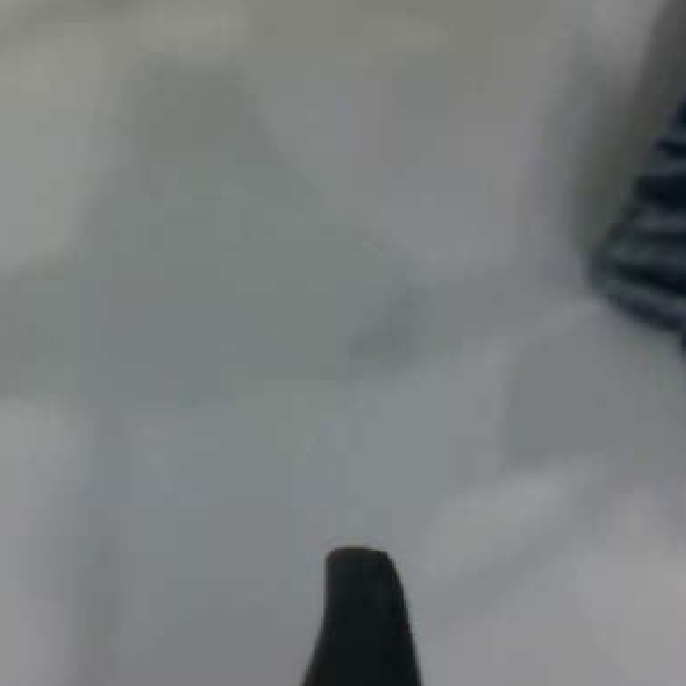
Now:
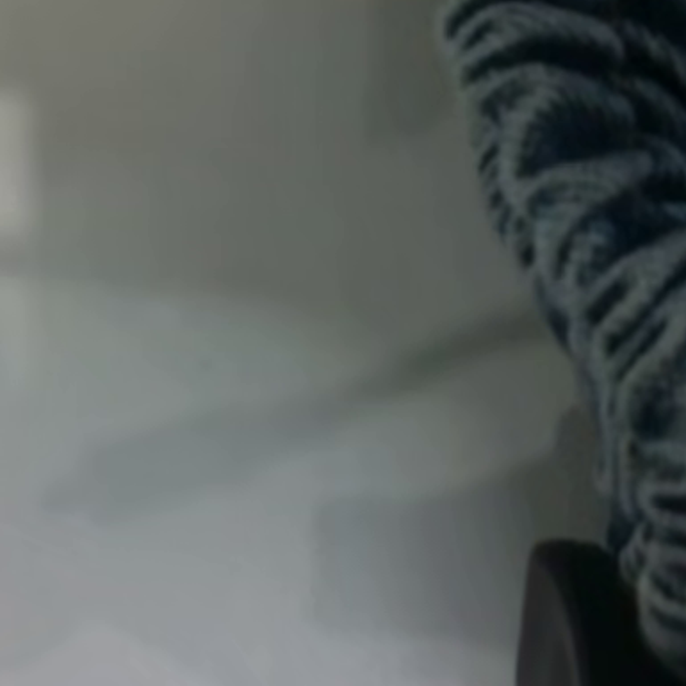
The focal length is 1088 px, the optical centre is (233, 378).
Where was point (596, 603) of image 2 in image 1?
on the gripper
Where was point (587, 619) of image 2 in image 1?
on the gripper
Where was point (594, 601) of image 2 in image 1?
on the gripper
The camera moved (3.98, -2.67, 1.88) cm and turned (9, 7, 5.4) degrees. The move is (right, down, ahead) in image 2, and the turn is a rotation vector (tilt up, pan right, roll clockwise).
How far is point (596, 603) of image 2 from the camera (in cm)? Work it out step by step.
Same point in image 1: it moves with the camera, so can't triangulate
Depth by eye ≈ 11.1 cm
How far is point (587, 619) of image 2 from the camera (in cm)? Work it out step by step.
Same point in image 1: it moves with the camera, so can't triangulate
Depth by eye ≈ 10.8 cm
